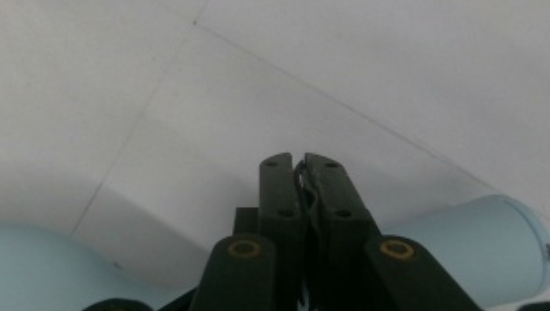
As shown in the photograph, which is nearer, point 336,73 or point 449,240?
point 449,240

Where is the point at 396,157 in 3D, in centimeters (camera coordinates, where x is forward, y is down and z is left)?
(13.3, 0.1, -4.1)

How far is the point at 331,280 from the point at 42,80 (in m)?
0.106

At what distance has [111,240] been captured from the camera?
118mm

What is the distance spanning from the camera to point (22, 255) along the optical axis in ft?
0.373

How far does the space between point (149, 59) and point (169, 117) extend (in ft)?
0.066

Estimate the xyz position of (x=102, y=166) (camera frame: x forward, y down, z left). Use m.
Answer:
(0.121, 0.003, 0.053)

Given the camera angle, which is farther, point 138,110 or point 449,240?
point 138,110

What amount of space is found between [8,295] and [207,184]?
0.220ft

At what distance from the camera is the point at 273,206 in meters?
0.081

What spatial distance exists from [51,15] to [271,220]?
10.3 centimetres

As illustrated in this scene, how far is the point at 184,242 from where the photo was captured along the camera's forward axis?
0.396 ft

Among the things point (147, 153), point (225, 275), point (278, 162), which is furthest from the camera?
point (147, 153)

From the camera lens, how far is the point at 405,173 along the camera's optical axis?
5.24 inches

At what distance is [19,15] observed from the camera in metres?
0.124

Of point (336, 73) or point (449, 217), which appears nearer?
point (449, 217)

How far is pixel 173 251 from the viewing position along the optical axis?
12.0cm

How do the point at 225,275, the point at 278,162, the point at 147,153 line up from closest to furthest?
1. the point at 225,275
2. the point at 278,162
3. the point at 147,153

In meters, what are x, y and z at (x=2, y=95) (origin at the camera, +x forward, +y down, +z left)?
(0.120, -0.018, 0.084)

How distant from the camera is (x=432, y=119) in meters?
0.137

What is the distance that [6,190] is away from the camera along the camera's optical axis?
11.6 centimetres

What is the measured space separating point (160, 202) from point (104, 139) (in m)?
0.026

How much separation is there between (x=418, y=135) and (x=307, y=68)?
0.044 metres
